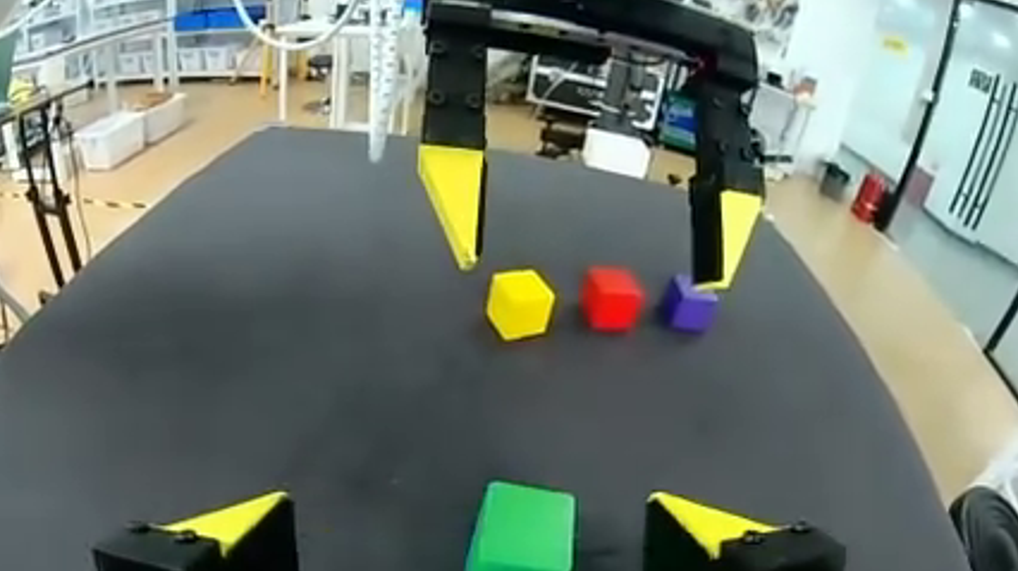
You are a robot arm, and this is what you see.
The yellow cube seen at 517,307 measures 4.1 cm across.
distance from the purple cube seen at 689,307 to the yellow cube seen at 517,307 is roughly 13.4 cm
